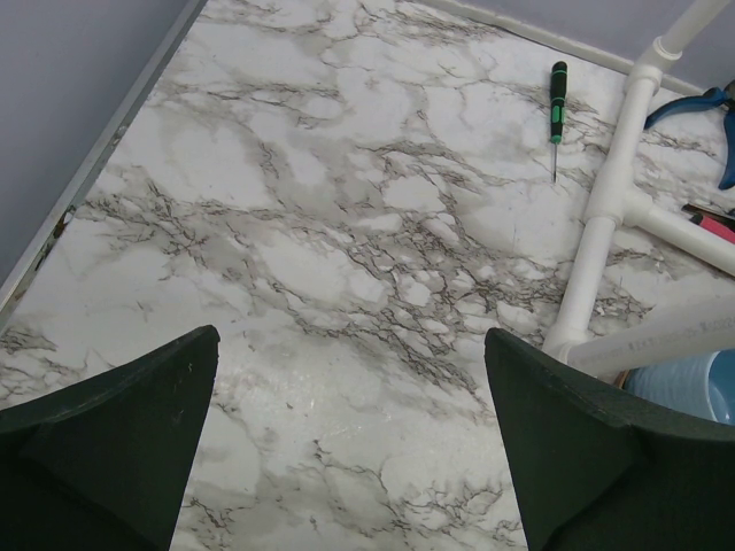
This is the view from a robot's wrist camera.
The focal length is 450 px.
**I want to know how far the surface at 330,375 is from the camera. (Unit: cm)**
35.6 cm

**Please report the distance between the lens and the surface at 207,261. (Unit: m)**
0.373 m

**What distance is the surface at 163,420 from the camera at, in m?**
0.110 m

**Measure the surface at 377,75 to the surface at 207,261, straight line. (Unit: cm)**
26.3 cm

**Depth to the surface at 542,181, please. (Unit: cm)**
45.2 cm

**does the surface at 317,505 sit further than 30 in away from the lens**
no

